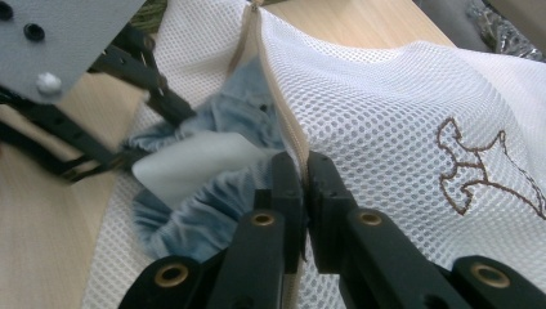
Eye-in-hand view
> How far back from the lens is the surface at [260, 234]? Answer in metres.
About 0.064 metres from the camera.
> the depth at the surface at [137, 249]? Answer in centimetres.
Around 17.8 centimetres.
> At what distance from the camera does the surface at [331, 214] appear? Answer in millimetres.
The depth is 76 millimetres.
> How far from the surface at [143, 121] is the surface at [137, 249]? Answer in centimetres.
Roughly 9.2 centimetres.
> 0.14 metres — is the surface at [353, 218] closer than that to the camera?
yes
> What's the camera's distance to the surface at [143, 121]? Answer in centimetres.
It's about 21.2 centimetres away.
